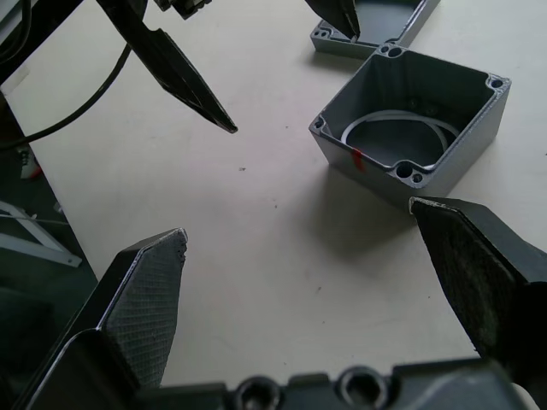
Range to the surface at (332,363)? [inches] 6.5 inches
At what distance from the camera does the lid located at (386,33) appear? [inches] 9.4 inches
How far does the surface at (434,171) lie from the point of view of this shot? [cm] 14.5 centimeters
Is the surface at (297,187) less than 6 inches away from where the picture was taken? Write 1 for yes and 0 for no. 0
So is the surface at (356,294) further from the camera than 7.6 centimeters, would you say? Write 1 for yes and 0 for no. 1
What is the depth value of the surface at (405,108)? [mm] 209 millimeters
